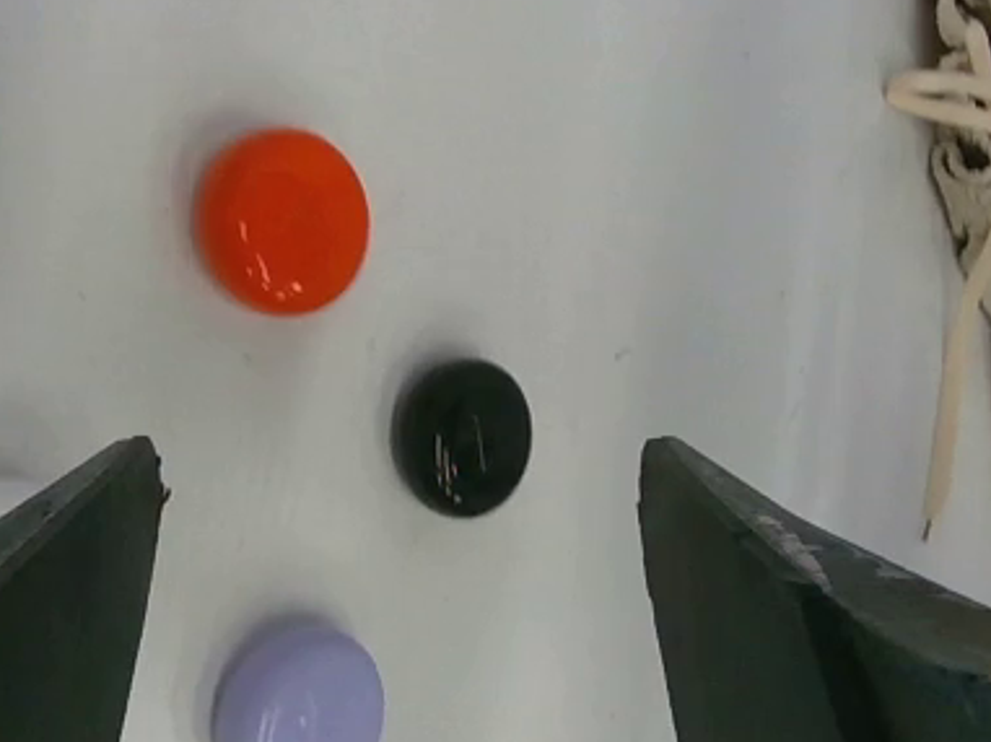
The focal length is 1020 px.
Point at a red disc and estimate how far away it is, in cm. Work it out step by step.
Location: (284, 203)
Edges: (282, 131), (282, 315)
Size in pixels = 315 - 131 = 184 px
Actual size ≈ 4.7 cm
Depth = focal length · actual size / size in pixels = 1020 · 4.7 / 184 = 26.1 cm
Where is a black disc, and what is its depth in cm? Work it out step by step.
Location: (463, 411)
Edges: (463, 361), (463, 514)
Size in pixels = 514 - 361 = 153 px
Actual size ≈ 4.5 cm
Depth = focal length · actual size / size in pixels = 1020 · 4.5 / 153 = 30.0 cm
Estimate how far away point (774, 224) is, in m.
0.459
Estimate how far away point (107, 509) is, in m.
0.121
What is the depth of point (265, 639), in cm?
27.5
